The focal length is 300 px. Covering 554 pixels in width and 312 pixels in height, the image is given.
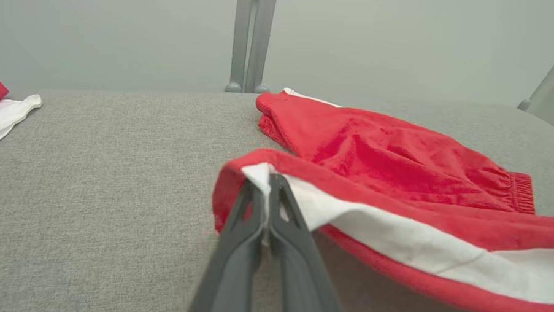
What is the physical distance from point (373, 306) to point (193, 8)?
0.60 meters

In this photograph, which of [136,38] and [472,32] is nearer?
[136,38]

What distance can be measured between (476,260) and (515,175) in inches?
9.32

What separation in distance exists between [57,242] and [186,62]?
540mm

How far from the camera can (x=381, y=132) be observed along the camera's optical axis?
0.34 metres

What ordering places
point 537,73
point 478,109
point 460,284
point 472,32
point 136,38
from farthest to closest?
1. point 537,73
2. point 472,32
3. point 136,38
4. point 478,109
5. point 460,284

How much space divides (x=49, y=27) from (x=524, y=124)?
869 mm

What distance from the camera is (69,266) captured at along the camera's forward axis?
7.00 inches

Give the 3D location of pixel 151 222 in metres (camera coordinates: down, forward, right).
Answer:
(0.049, 0.214, -0.093)

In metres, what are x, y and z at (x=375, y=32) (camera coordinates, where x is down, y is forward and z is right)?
(-0.289, 0.724, 0.230)

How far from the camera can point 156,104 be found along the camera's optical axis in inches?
13.93

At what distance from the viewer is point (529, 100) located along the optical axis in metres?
1.02

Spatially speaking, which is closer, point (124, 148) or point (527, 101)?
point (124, 148)

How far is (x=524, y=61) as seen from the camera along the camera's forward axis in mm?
909

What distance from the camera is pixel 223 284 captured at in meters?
0.06

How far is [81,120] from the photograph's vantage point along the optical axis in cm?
29.8

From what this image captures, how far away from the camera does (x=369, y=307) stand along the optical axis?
20.1 centimetres

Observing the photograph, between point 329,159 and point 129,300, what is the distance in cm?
19.8

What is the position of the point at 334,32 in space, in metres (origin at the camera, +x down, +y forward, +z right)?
(-0.279, 0.698, 0.129)

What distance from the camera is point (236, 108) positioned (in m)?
0.38

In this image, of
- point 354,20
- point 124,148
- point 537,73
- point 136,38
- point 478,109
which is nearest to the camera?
point 124,148

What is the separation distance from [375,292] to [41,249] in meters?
0.23

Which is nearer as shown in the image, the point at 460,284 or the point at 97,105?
the point at 460,284
